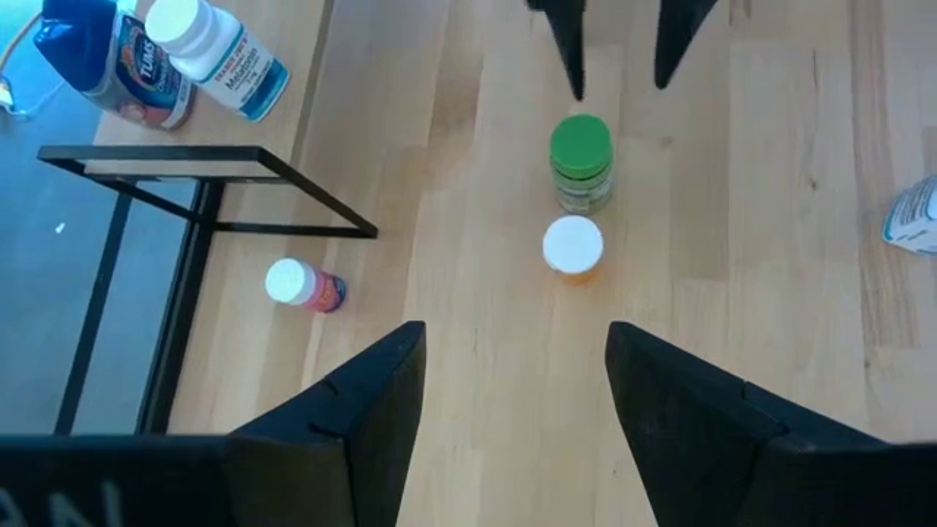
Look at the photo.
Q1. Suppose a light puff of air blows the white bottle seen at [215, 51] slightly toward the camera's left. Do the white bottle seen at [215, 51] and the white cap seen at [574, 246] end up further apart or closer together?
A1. Further apart.

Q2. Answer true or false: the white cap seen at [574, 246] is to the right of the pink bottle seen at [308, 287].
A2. True.

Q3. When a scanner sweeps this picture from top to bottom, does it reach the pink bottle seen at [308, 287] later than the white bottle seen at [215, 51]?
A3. Yes.

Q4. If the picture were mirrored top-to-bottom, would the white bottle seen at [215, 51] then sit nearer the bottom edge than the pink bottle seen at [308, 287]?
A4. Yes.

